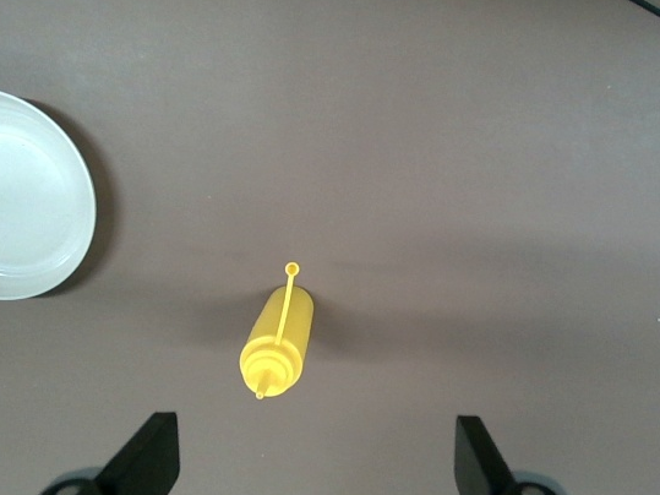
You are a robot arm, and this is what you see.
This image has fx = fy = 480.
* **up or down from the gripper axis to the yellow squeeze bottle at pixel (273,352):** down
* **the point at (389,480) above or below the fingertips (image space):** below
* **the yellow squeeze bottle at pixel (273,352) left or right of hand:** left
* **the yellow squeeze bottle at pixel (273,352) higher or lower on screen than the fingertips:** higher
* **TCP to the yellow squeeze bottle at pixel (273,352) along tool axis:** 0.174 m
